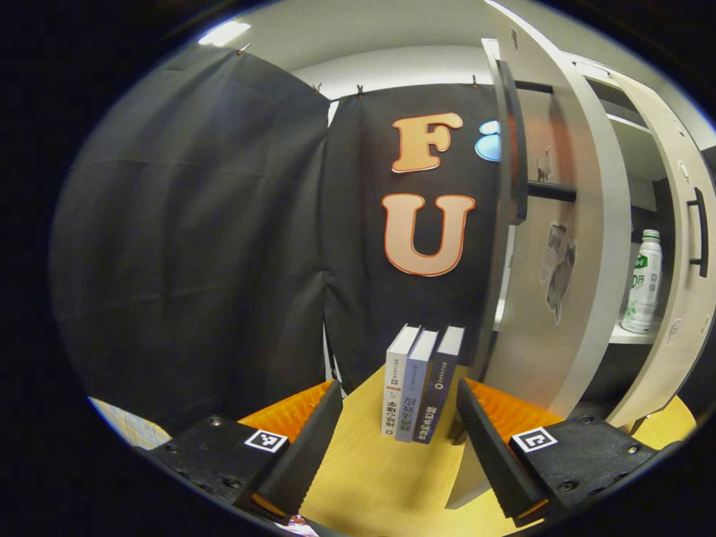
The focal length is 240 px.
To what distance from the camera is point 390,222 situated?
2.830ft

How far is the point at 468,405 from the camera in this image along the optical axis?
107mm

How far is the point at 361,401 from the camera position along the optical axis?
1.712 ft

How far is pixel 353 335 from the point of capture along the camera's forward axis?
96.5 centimetres

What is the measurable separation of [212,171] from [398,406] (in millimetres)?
814

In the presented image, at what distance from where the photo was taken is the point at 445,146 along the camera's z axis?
73.4 cm

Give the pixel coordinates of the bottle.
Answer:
(641, 282)

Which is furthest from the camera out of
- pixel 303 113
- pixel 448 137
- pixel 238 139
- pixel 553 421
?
pixel 303 113

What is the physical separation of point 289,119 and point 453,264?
35.73 inches

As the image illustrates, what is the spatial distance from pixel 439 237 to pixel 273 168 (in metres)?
0.652

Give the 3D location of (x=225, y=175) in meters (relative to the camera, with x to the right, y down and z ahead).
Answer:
(-0.416, -0.311, 0.592)

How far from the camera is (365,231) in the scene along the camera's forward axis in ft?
3.019

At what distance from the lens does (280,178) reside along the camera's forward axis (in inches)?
30.62

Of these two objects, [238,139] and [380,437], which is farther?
[238,139]

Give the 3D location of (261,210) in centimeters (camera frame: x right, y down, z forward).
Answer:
(-32.6, -21.3, 72.5)

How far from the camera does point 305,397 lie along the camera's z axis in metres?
0.120

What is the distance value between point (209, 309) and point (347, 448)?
52.7cm

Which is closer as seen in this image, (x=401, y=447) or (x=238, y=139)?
(x=401, y=447)
